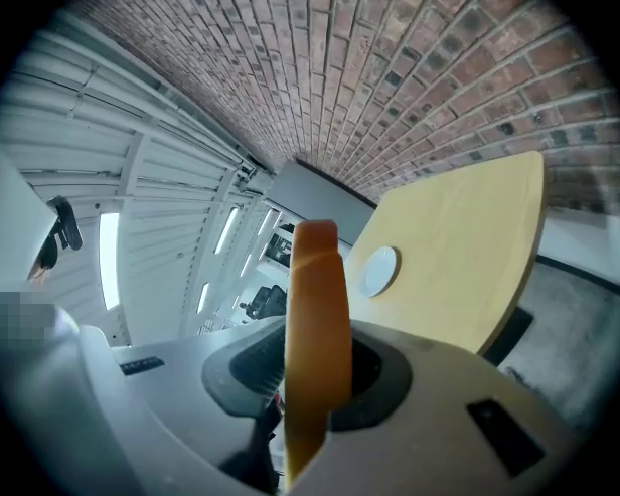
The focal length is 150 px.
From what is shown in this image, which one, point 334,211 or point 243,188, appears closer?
point 334,211

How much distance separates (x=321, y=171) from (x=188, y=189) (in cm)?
228.9

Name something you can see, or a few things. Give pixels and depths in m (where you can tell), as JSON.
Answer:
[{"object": "plate", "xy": [377, 272], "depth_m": 0.404}, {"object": "slice", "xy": [316, 333]}]

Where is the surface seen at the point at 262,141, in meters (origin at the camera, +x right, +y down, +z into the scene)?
(-0.563, -1.266, 1.530)

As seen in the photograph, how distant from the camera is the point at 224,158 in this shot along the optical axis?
6.804 ft

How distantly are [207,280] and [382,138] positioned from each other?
17.883ft

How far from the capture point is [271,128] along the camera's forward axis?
105.2cm

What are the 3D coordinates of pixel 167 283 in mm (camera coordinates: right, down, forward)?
(-3227, 817, 2637)

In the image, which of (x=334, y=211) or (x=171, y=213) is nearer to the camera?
(x=334, y=211)

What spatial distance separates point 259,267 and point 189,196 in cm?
348.4

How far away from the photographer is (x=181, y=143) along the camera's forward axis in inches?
44.11

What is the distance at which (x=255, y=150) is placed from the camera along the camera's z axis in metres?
2.242

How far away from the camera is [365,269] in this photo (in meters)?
0.477

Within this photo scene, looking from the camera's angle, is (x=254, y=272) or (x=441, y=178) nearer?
(x=441, y=178)

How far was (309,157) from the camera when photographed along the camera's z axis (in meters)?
1.366

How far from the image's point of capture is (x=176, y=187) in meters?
1.808

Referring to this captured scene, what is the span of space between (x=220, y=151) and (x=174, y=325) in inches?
205.13

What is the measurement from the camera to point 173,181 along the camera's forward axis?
1.689m
